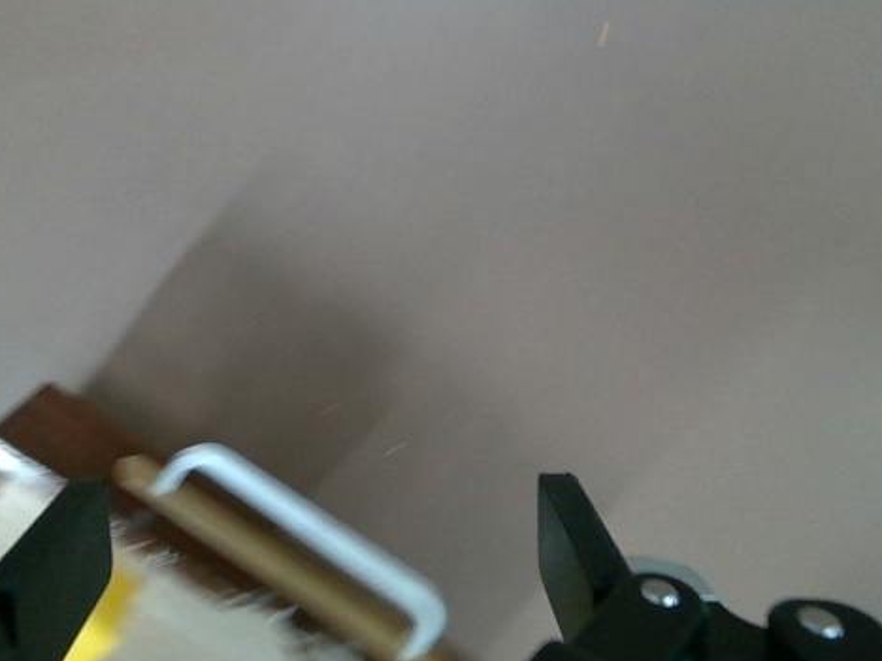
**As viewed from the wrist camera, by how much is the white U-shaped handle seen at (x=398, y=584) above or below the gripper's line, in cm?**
Down: 15.2 cm

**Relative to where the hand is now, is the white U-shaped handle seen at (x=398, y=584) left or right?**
Right

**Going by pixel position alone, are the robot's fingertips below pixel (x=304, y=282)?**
Yes

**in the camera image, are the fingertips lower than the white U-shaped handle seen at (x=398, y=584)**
No

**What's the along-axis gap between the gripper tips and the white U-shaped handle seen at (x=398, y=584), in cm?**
19.7 cm

